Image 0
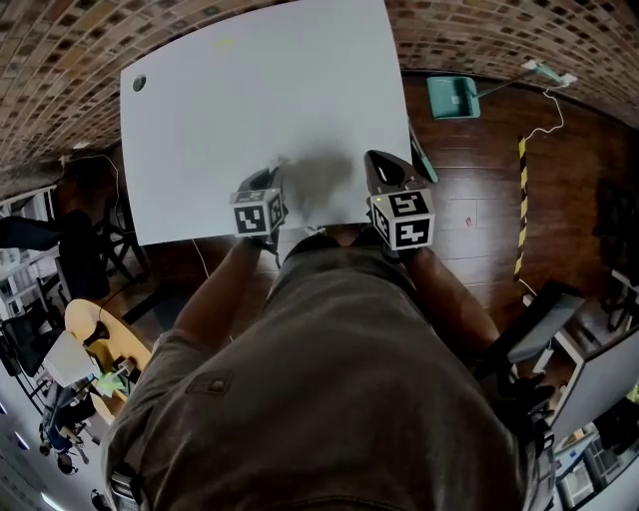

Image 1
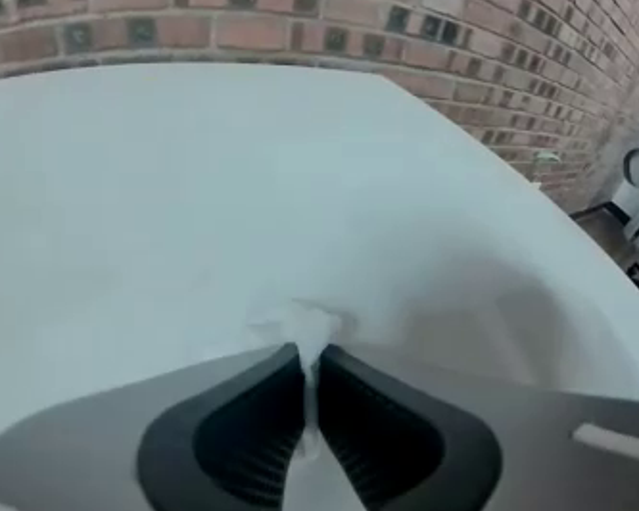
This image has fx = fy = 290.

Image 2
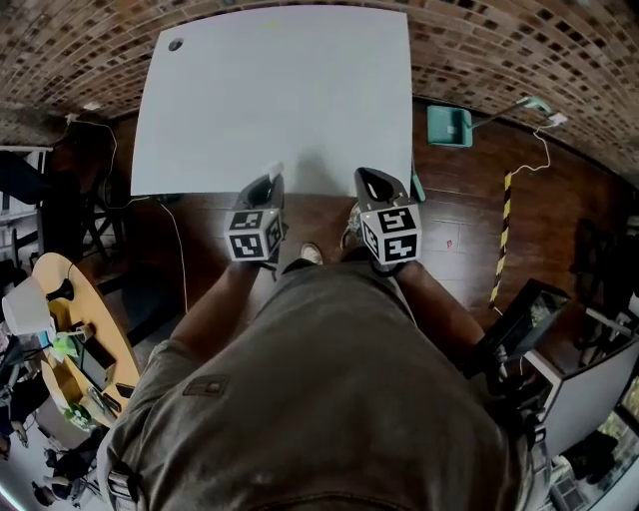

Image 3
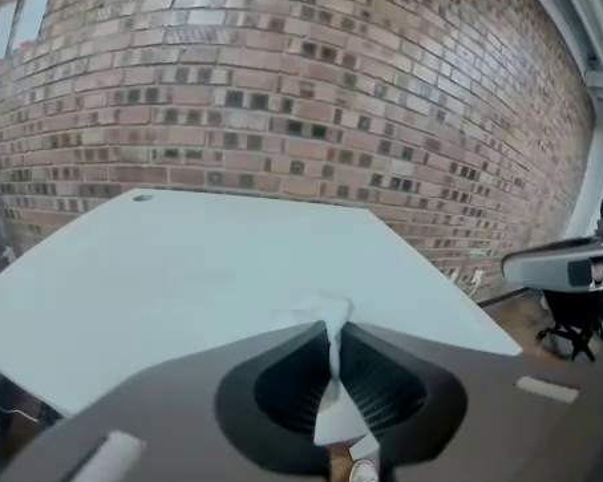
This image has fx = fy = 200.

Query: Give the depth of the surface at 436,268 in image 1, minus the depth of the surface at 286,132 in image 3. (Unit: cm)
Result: -38.2 cm.
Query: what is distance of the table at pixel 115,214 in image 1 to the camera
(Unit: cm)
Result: About 14.8 cm.
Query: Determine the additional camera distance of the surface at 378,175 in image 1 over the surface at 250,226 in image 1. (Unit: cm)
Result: About 6.1 cm.
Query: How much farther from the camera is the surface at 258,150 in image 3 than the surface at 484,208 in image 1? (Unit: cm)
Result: 34.6 cm.
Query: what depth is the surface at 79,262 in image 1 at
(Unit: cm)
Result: About 12.3 cm.
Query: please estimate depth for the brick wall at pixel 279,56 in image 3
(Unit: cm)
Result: About 44.1 cm.
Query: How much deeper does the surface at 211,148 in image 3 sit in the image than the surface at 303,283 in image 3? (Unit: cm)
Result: About 26.0 cm.
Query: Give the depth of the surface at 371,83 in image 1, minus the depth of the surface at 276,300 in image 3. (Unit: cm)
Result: 16.6 cm.
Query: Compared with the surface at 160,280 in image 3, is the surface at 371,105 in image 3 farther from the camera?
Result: Yes.
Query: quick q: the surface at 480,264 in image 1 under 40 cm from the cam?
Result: Yes.
